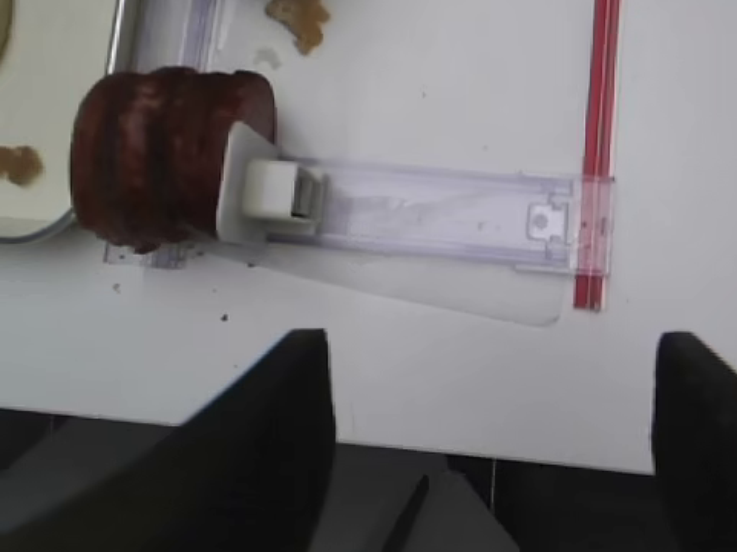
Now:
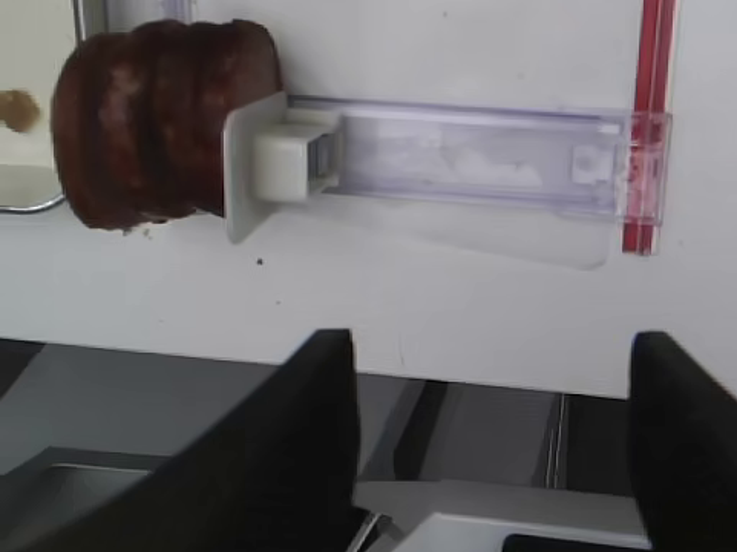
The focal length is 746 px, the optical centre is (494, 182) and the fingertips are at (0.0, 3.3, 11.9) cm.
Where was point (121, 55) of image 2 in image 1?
[147, 78]
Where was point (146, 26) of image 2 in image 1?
[166, 68]
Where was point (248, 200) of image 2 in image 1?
[237, 216]
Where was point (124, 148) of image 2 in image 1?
[135, 148]
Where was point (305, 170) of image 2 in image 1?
[293, 188]
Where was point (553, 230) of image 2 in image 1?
[510, 287]
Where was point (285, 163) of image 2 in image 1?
[276, 181]
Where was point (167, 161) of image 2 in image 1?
[171, 168]
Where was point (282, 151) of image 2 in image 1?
[275, 170]
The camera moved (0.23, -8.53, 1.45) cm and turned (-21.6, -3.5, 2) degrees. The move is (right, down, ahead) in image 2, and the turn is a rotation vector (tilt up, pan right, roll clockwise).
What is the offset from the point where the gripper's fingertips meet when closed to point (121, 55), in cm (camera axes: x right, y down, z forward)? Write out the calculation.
Match in image 1: (147, 78)
Lens distortion: small
With the camera's turn undone = (147, 78) rotated by (21.6, 3.5, -2) degrees = (151, -219)
Disparity in y = -219 - 55 = -274 px
Pixels from centre = -219 - 182 = -401 px
Depth = (focal length * move down - pixels from centre * move ahead) / disparity = (746 * (-8.53) - (-401) * 1.45) / (-274) = (-6363.38 - (-581.45)) / (-274) = -5781.93 / (-274) = 21.1 cm
Right of the camera ≈ -10.4 cm
Down from the camera ≈ -3.5 cm
Offset = (right, down, depth) - fingertips = (-10.4, -3.5, 21.1) - (0.0, 3.3, 11.9) = (-10.4, -6.8, 9.2) cm
Would closing now pinch that exact spot? no
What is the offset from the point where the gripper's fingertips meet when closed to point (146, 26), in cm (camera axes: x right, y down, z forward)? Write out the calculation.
Match in image 1: (166, 68)
Lens distortion: small
With the camera's turn undone = (166, 68) rotated by (21.6, 3.5, -2) degrees = (169, -233)
Disparity in y = -233 - 26 = -259 px
Pixels from centre = -233 - 182 = -415 px
Depth = (focal length * move down - pixels from centre * move ahead) / disparity = (746 * (-8.53) - (-415) * 1.45) / (-259) = (-6363.38 - (-601.75)) / (-259) = -5761.63 / (-259) = 22.2 cm
Right of the camera = (x - centre x) * depth / focal length = (146 - 494) * 22.2 / 746 = -10.4 cm
Down from the camera = (y - centre y) * depth / focal length = (26 - 182) * 22.2 / 746 = -4.6 cm
Offset = (right, down, depth) - fingertips = (-10.4, -4.6, 22.2) - (0.0, 3.3, 11.9) = (-10.4, -7.9, 10.3) cm
Would closing now pinch that exact spot? no
